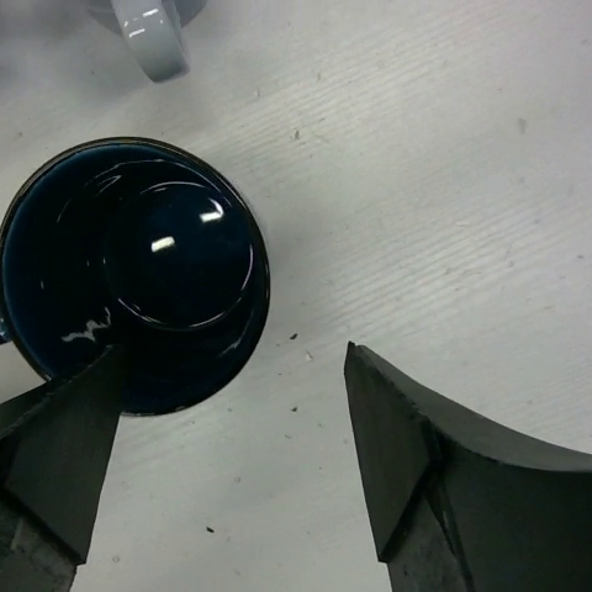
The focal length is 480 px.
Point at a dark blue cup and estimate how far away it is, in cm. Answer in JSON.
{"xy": [131, 246], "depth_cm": 21.6}
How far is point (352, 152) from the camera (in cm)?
22.0
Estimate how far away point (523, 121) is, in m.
0.21
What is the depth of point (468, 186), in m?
0.22
